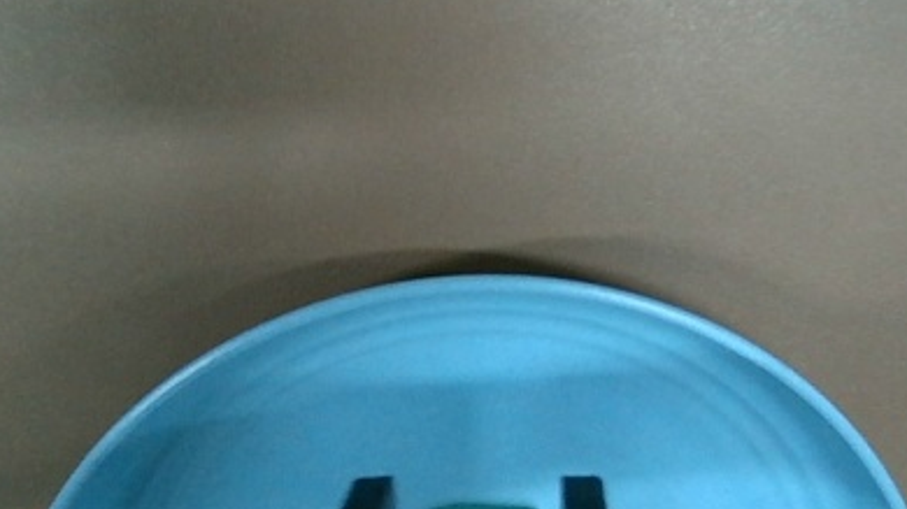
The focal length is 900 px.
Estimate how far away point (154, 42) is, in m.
0.180
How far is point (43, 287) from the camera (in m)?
0.189
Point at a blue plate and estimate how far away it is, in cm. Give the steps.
Location: (477, 389)
Edges: (81, 463), (888, 479)
Apparent size = sqrt((888 - 81)^2 + (479 - 463)^2) = 807 px
True size: about 15.9 cm
Depth = focal length * true size / apparent size = 900 * 15.9 / 807 = 17.7 cm
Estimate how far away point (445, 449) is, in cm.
19.5
